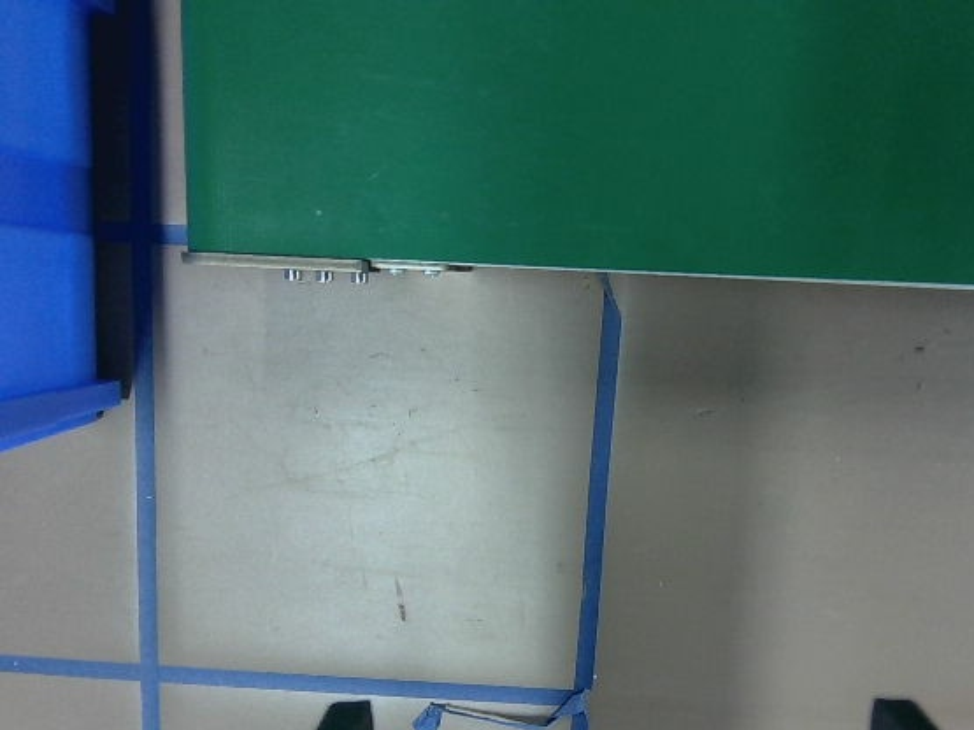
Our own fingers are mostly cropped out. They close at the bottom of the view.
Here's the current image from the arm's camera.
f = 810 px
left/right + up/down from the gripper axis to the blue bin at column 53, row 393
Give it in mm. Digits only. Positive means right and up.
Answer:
[-248, 47]
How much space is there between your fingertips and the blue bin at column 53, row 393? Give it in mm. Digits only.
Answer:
331
